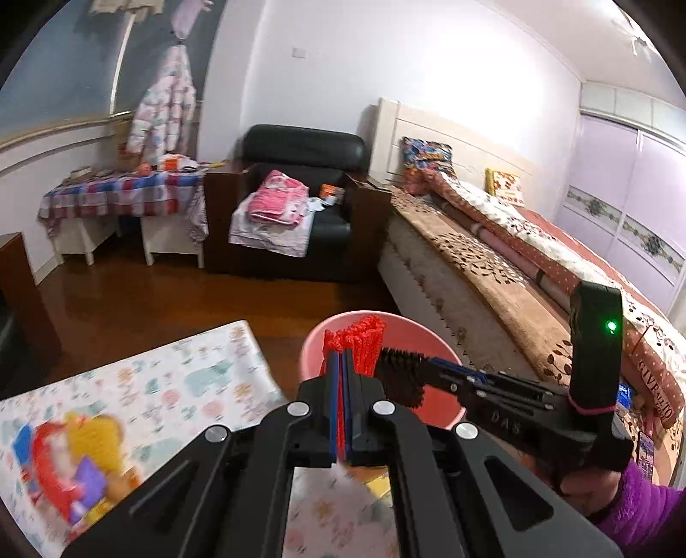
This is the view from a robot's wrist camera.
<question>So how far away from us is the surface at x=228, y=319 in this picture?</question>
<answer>Around 1086 millimeters.</answer>
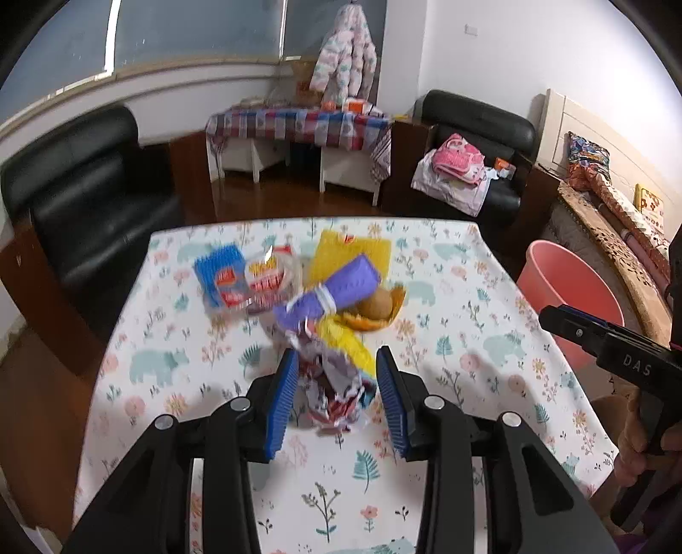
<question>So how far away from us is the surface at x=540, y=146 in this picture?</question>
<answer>Around 1187 millimeters.</answer>
